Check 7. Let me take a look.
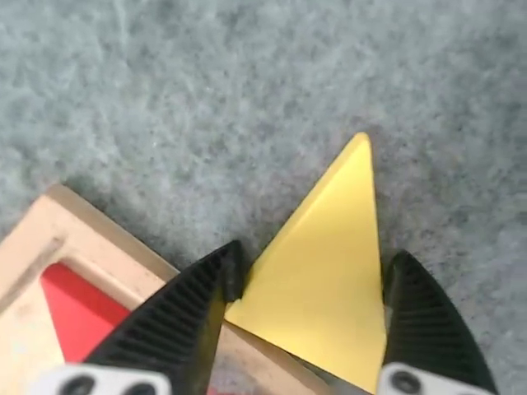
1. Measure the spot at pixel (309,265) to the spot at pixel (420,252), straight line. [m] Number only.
0.037
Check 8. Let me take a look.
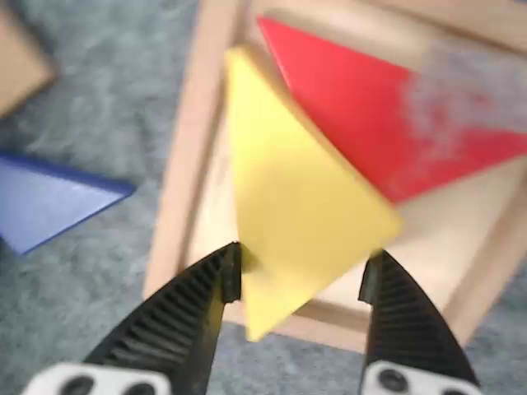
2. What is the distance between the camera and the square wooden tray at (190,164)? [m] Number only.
0.115
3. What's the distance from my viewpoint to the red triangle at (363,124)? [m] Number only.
0.110
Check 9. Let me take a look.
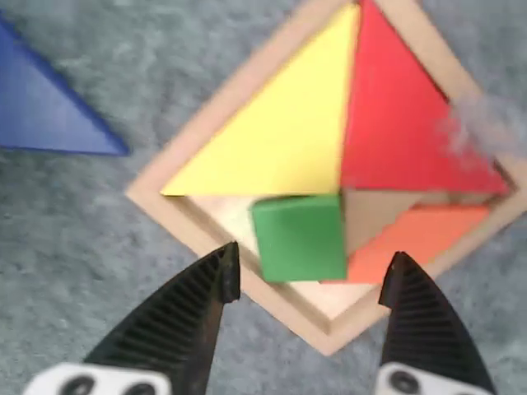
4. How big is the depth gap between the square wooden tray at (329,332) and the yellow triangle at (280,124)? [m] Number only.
0.038
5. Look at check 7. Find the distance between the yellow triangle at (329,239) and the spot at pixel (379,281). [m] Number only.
0.021
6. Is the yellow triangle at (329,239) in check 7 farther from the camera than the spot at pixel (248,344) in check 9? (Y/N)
N
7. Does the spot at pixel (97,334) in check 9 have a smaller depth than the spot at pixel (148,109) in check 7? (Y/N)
N
